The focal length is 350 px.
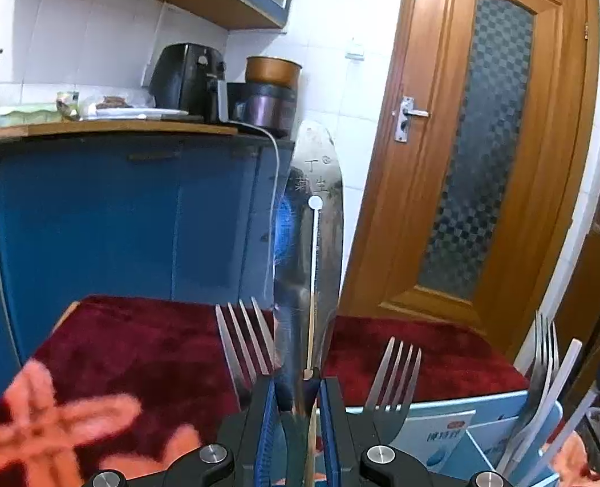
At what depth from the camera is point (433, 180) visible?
1245 millimetres

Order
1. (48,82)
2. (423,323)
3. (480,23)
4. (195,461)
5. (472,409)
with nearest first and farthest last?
(195,461)
(472,409)
(423,323)
(48,82)
(480,23)

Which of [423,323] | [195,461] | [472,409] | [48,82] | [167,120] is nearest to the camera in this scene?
[195,461]

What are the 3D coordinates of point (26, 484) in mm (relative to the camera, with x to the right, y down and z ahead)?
(-178, 144, 132)

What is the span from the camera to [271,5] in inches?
47.71

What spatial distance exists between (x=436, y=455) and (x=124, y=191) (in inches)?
27.03

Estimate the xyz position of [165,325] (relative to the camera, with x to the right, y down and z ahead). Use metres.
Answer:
(-0.143, 0.083, 0.346)

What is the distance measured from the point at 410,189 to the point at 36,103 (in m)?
1.263

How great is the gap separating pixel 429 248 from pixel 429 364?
102.1 centimetres

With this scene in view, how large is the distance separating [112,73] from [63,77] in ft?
0.659

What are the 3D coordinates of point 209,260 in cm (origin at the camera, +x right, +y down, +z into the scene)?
(-27.0, 4.6, 102.6)

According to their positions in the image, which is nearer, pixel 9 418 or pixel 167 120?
pixel 9 418

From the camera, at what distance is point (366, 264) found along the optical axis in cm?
139.1

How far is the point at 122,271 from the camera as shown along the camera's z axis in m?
0.695

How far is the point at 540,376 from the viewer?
0.168m

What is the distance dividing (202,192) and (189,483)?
89.4cm

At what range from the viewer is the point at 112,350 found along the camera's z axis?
28.6cm

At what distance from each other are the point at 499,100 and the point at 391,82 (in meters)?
0.421

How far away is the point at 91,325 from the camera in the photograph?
12.35 inches

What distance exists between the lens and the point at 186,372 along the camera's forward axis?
0.284 m

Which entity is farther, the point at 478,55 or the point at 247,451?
the point at 478,55

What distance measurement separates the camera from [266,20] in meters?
1.273

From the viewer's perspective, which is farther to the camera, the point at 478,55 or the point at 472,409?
the point at 478,55
